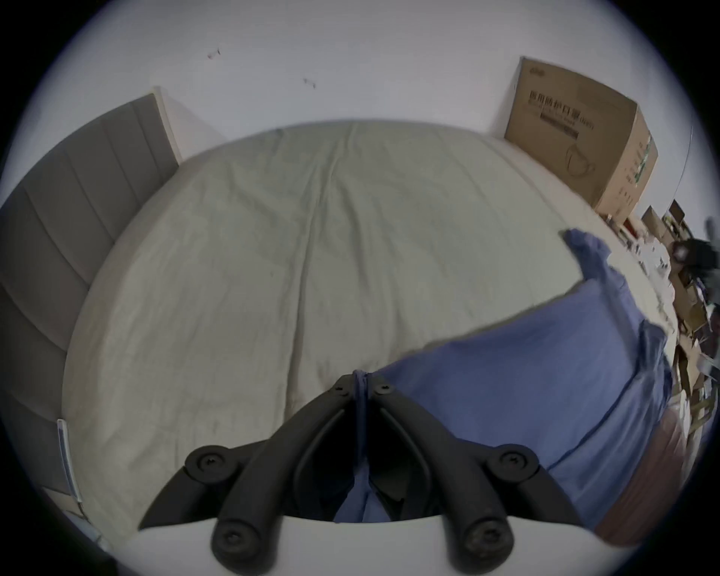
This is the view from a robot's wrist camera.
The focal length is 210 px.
Tell me which of the spot at pixel (445,388) and the spot at pixel (444,294) sits nearer to the lens.
Answer: spot at pixel (445,388)
From where the camera stands, is the spot at pixel (535,304) or the spot at pixel (512,237) closer?
Answer: spot at pixel (535,304)
How far from the camera would you say the spot at pixel (314,360) is (inches)? Number only.
Answer: 6.4
How far is the spot at pixel (180,315) from where the picture was taken (inches)? Number only.
Answer: 7.1
Can you measure the spot at pixel (314,360) to the spot at pixel (180,315) (inches)? Number only.
Answer: 6.5
Please estimate how far the spot at pixel (512,237) lies from the spot at pixel (445,388). Use inches. Number only.
Answer: 9.4
How far are the spot at pixel (336,153) and the spot at pixel (444,294) from each other (inches)? Number only.
Answer: 15.1
